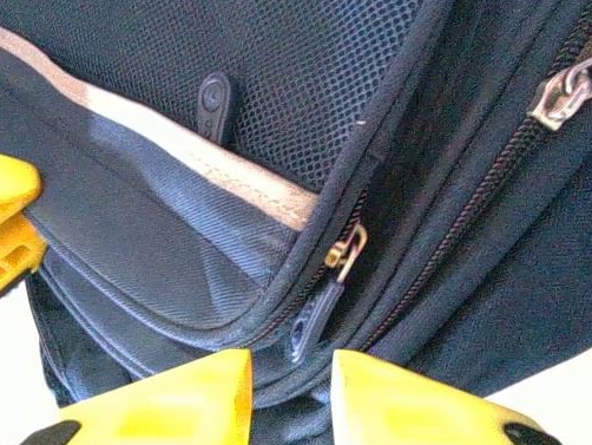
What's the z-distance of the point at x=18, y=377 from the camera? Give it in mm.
around 380 mm
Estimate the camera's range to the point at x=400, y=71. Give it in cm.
around 10.1 cm
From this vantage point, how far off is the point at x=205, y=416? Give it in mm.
around 67 mm
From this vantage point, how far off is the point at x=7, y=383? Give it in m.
around 0.389 m
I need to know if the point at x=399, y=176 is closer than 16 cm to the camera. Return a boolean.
true
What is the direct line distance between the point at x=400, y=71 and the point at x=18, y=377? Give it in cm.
around 40.9 cm
